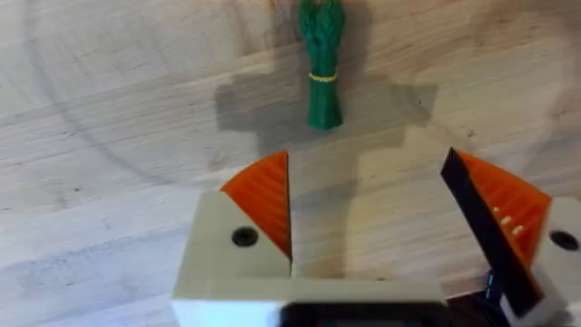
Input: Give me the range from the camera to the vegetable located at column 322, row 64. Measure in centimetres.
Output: 25.7 centimetres
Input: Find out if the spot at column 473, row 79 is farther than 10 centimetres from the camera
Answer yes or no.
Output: yes
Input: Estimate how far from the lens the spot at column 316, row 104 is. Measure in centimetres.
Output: 27.4 centimetres
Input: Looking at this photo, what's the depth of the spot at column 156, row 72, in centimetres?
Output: 27.6 centimetres
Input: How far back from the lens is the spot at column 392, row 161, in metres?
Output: 0.322 metres
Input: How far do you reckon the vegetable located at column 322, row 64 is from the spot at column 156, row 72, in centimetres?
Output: 13.8 centimetres
